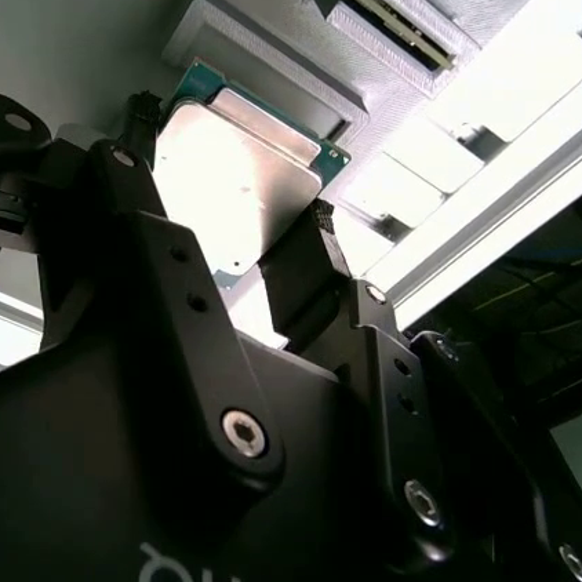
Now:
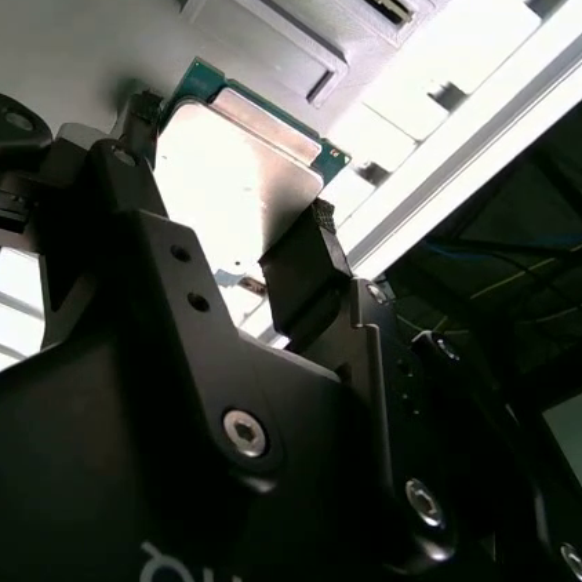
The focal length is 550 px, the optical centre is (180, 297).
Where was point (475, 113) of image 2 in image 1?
[515, 162]
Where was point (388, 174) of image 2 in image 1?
[410, 229]
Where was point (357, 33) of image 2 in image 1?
[380, 76]
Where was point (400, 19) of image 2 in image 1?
[437, 65]
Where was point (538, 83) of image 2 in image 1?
out of view
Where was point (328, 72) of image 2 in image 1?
[344, 122]
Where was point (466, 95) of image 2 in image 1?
[506, 143]
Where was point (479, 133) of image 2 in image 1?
[518, 185]
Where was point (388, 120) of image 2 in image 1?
[412, 170]
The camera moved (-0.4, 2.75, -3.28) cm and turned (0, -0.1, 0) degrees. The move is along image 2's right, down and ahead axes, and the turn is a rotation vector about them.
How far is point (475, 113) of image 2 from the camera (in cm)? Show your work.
Same point in image 1: (515, 162)
Lens distortion: small
Without the rotation = (515, 162) rotated by (0, 0.1, 0) degrees = (516, 162)
Disparity in y = 162 − 113 = 49 px
Pixels from centre = 162 − 297 = -135 px
Depth = (focal length × move down − pixels from centre × move ahead) / disparity = (550 × 2.75 − (-135) × (-3.28)) / 49 = (1512.5 − 442.8) / 49 = 1069.7 / 49 = 21.8 cm
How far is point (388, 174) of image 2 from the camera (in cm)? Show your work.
Same point in image 1: (410, 229)
Lens distortion: small
Without the rotation = (410, 229) rotated by (0, 0.1, 0) degrees = (411, 229)
Disparity in y = 229 − 174 = 55 px
Pixels from centre = 229 − 297 = -68 px
Depth = (focal length × move down − pixels from centre × move ahead) / disparity = (550 × 2.75 − (-68) × (-3.28)) / 55 = (1512.5 − 223.04) / 55 = 1289.46 / 55 = 23.4 cm
